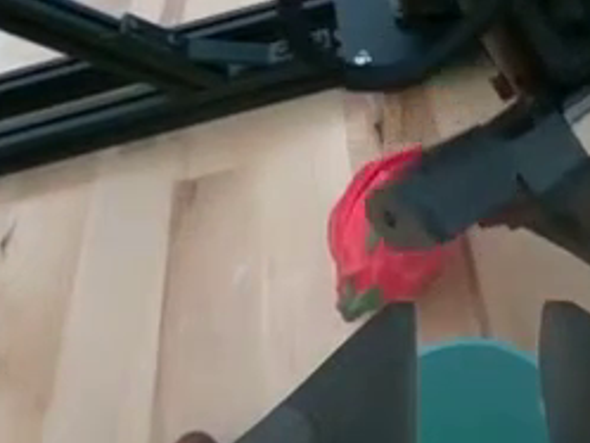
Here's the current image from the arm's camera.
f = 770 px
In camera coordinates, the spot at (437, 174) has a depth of 213mm.
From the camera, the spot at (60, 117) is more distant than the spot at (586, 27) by 244mm.
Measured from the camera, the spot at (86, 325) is 364mm away.
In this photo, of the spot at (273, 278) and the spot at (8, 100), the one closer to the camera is the spot at (273, 278).
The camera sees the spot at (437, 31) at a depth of 386mm.
